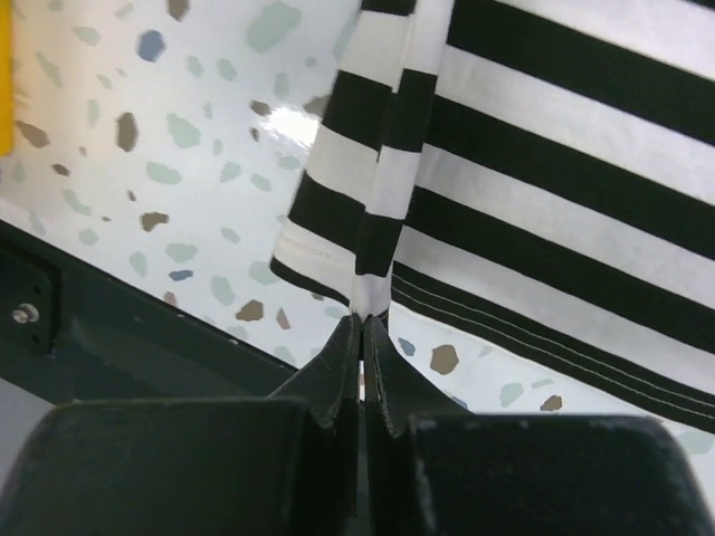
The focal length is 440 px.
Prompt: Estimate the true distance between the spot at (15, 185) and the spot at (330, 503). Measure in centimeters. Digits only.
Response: 29.3

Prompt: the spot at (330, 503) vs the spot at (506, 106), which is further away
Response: spot at (506, 106)

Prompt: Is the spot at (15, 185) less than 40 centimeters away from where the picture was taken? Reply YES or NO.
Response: YES

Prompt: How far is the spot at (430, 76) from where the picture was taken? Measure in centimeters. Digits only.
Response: 17.7

